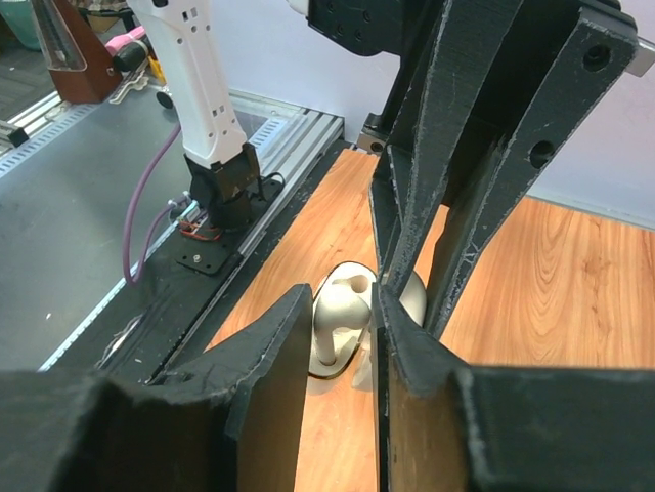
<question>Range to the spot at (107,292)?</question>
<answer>about 0.609 m</answer>
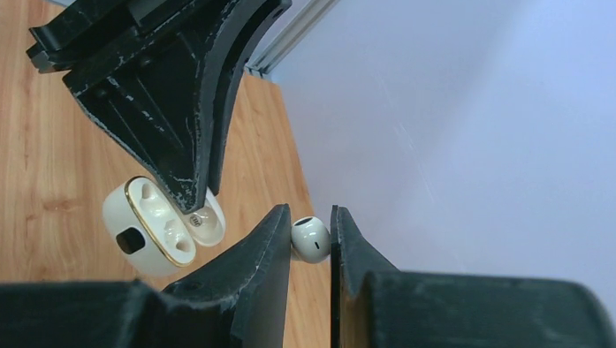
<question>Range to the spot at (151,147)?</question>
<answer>about 0.193 m</answer>
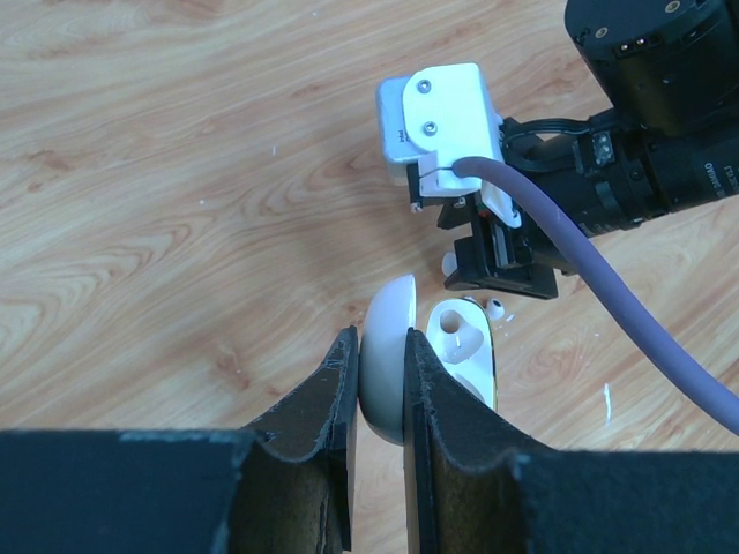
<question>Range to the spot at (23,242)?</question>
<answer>about 0.321 m</answer>
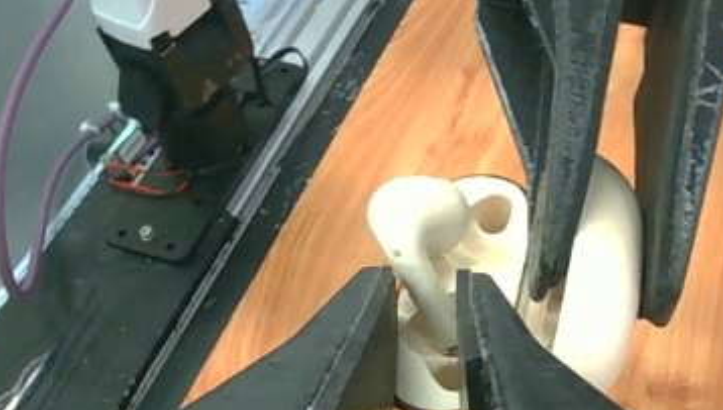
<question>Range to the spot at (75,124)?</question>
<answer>about 0.724 m</answer>
